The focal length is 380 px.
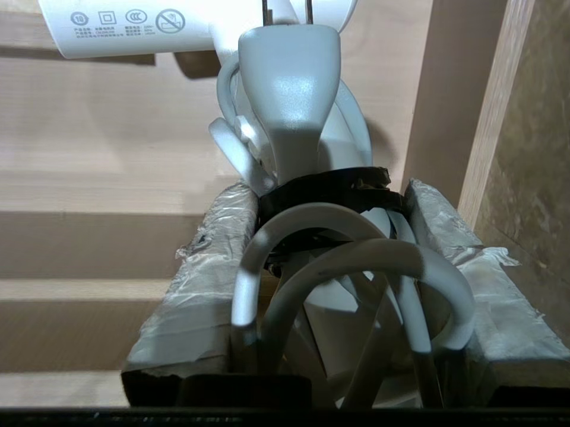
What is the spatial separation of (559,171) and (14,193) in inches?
19.65

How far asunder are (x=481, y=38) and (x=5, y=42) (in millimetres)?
376

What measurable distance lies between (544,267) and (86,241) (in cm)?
41.4

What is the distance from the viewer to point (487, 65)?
0.251m

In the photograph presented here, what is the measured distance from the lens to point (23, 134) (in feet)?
1.169

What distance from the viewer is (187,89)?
350 millimetres

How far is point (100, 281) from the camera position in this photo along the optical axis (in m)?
0.299

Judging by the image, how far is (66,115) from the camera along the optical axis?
1.158ft

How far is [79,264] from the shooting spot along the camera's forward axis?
316mm

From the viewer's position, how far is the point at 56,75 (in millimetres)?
341

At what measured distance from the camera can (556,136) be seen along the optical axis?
322 millimetres

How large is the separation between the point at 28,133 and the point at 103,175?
7.1cm

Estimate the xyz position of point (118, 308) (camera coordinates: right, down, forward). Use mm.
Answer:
(-120, 69, 280)

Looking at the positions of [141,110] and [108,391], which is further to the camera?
[141,110]

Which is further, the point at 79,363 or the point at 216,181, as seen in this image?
the point at 216,181

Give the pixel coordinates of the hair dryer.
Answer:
(287, 95)

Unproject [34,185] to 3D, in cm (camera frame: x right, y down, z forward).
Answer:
(-23.9, -2.6, 37.4)

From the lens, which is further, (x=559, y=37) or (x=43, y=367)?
(x=559, y=37)
